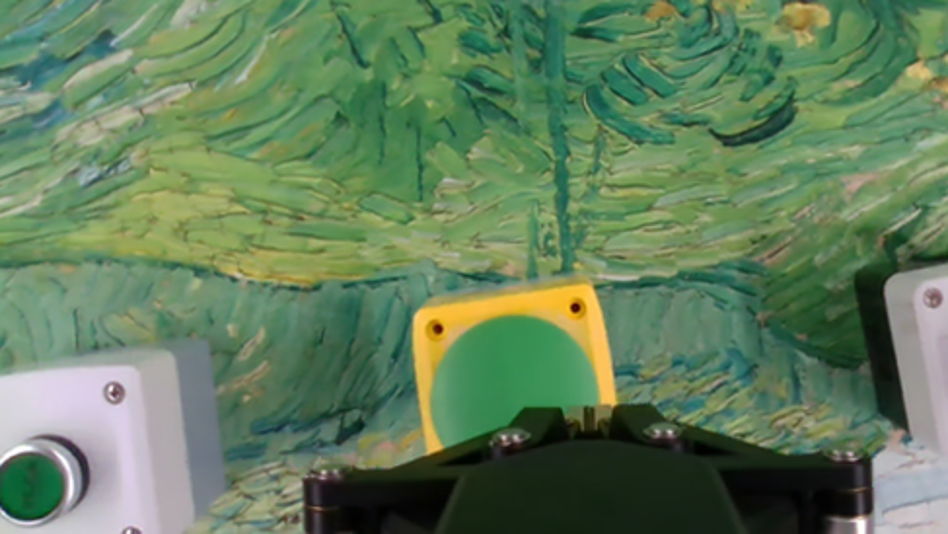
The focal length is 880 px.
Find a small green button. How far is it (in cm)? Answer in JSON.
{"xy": [61, 457], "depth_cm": 31.0}
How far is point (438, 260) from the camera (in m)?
0.399
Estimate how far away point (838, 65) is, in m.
0.409
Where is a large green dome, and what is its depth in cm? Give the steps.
Pixel: (514, 363)
Endpoints: (432, 393), (580, 351)
Size in the image = sqrt((580 - 432)^2 + (393 - 351)^2) = 154 px
Real size: about 5.5 cm
Distance = focal length * real size / size in the image = 880 * 5.5 / 154 = 31.4 cm
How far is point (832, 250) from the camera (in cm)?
40.9
